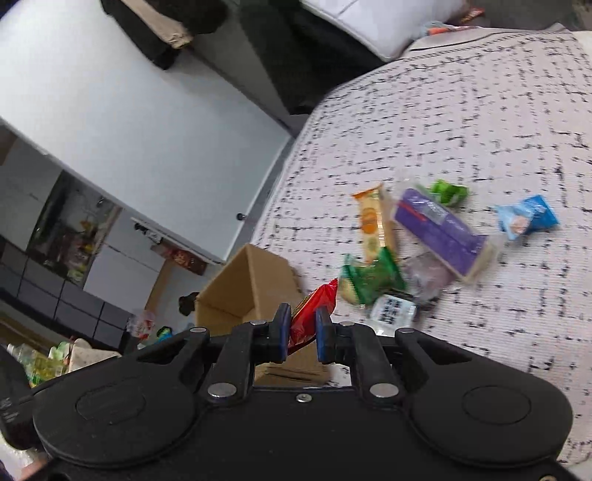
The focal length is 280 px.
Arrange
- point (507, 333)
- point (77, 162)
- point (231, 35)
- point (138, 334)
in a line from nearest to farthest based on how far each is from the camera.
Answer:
1. point (507, 333)
2. point (77, 162)
3. point (231, 35)
4. point (138, 334)

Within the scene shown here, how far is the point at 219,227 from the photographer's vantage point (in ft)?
4.845

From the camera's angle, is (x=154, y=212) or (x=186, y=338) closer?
(x=186, y=338)

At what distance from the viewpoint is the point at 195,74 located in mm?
1276

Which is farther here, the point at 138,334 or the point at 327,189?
the point at 138,334

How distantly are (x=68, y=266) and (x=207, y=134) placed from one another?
7.001 feet

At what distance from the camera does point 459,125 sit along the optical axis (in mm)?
313

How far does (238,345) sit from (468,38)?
0.596m

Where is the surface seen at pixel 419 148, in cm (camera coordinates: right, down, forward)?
(16.6, -13.6, 35.5)

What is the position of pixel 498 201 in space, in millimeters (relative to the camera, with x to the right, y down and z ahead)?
(201, -44, 232)

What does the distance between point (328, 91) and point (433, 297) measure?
0.602 m

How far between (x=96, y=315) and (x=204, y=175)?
2.242m

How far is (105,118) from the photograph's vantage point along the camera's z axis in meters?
1.016

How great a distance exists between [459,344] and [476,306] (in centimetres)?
3.7

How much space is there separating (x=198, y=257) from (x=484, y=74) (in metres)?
1.786

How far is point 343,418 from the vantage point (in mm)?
49

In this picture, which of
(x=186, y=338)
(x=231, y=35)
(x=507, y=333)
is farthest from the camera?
(x=231, y=35)

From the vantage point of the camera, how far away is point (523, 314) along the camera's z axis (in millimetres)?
172

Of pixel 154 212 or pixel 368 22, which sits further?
pixel 154 212

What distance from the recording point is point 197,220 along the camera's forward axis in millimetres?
1400

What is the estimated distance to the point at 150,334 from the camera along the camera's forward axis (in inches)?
80.28

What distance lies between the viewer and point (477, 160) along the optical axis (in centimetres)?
27.1

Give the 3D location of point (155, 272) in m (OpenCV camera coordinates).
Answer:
(-1.397, 0.263, 2.332)
